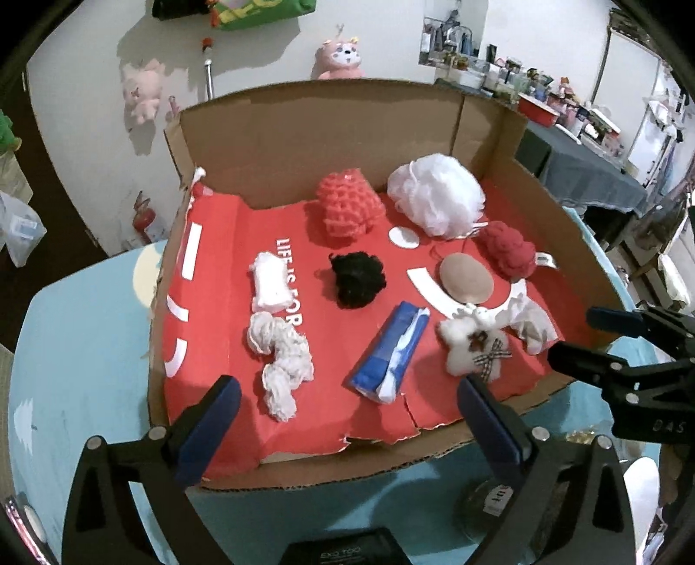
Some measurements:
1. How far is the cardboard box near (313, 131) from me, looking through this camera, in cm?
about 21cm
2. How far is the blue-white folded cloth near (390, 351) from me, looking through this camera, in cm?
about 17cm
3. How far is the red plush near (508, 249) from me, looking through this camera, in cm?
about 22cm
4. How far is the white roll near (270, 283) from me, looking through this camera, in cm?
about 20cm
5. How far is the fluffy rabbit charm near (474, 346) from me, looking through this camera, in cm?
about 18cm
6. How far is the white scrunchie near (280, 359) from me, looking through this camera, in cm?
about 15cm
